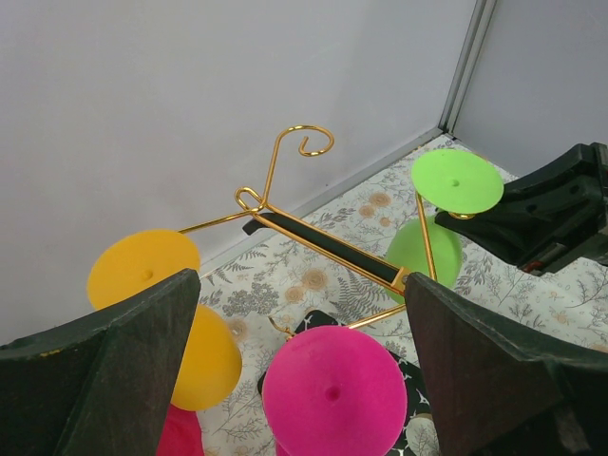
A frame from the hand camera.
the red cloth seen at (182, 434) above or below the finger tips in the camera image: below
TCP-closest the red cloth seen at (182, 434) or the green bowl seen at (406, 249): green bowl
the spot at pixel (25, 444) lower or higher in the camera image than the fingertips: lower
